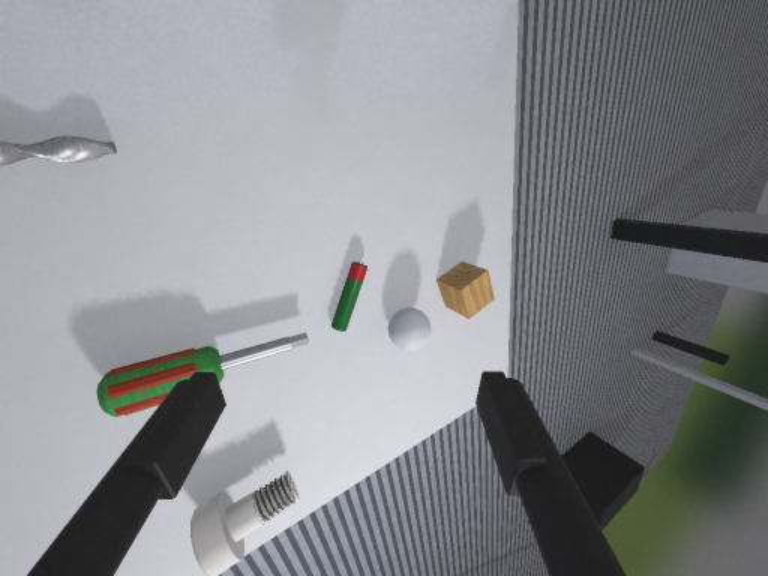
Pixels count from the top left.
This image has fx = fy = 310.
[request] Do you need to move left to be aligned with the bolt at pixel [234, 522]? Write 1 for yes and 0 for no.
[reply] 1
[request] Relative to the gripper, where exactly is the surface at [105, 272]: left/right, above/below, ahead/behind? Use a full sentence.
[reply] Move the gripper 111 millimetres left, 21 millimetres up and 49 millimetres forward.
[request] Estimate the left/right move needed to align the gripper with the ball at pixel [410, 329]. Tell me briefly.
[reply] 29 millimetres right, roughly.
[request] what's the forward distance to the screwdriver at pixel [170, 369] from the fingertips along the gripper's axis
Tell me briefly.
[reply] I'd say 34 millimetres.
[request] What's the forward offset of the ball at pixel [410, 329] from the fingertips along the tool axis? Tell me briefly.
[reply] The ball at pixel [410, 329] is 88 millimetres ahead.
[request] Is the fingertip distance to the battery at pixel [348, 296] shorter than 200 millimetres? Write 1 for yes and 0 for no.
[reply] 1
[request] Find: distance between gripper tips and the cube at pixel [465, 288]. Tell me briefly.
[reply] Around 134 millimetres, I'd say.
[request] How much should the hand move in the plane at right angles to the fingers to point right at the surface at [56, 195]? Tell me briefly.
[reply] The move is 118 millimetres left and 53 millimetres up.
